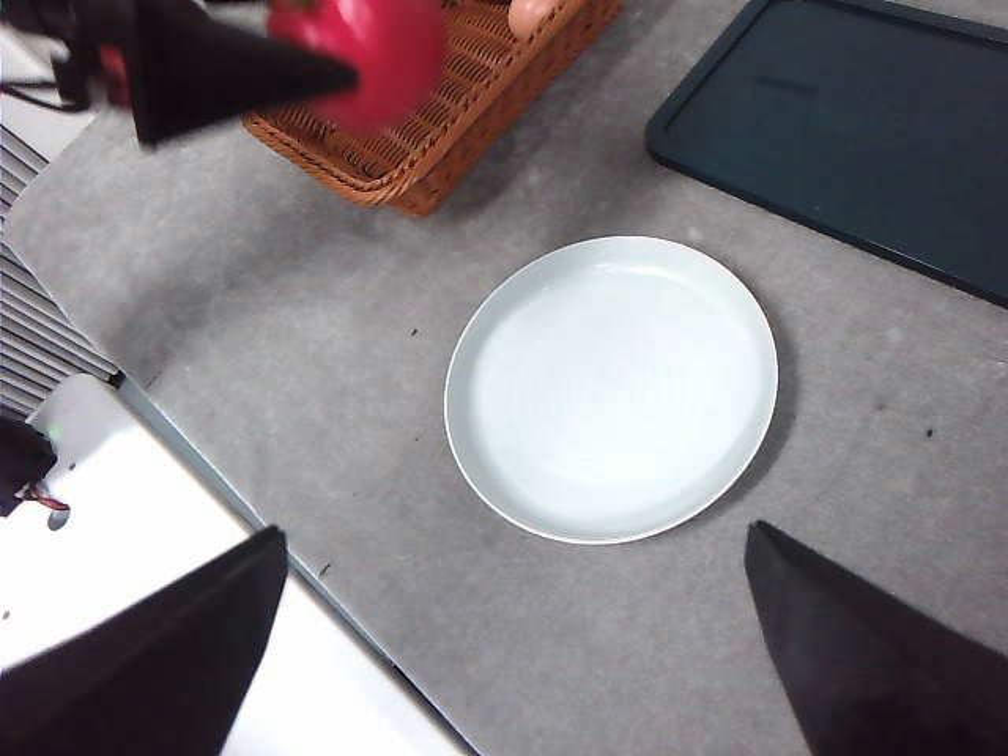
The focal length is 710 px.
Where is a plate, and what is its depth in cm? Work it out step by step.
Location: (613, 386)
Opposite edges: (444, 390), (777, 390)
Size in pixels = 777 - 444 = 333 px
True size ≈ 18.5 cm
Depth = focal length × true size / size in pixels = 710 × 18.5 / 333 = 39.4 cm
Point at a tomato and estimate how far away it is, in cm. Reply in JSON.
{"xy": [364, 48], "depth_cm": 29.1}
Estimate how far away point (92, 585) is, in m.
0.465
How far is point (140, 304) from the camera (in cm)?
57.4
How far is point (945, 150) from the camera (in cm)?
39.4
